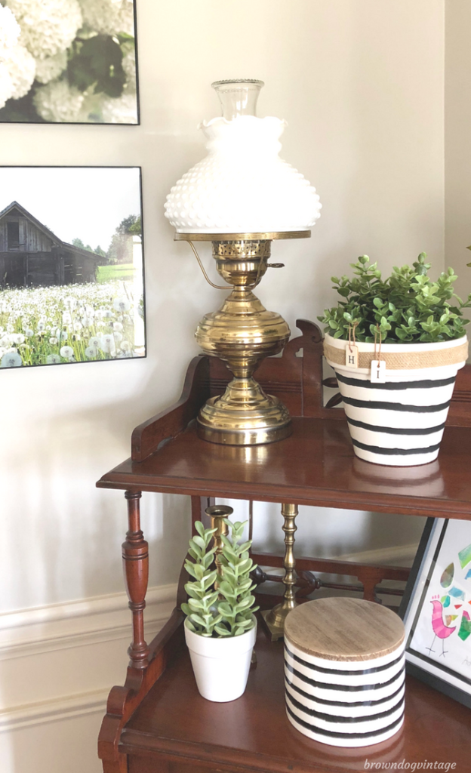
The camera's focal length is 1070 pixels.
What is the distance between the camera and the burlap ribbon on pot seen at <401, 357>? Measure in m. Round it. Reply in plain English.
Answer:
1.2m from the camera.
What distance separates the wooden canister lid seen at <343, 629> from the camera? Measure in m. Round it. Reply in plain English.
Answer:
Somewhere near 1.3m.
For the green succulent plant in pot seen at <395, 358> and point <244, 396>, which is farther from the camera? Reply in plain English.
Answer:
That's point <244, 396>.
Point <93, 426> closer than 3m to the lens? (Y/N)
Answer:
Y
